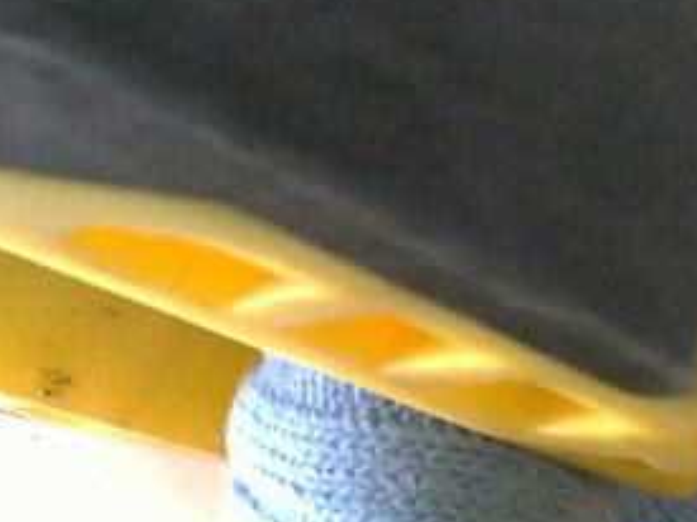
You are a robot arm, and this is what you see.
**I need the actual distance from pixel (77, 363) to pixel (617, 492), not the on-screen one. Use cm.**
7.4

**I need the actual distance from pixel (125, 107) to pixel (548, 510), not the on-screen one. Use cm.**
4.9

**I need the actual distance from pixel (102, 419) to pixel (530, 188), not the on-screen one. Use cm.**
9.6

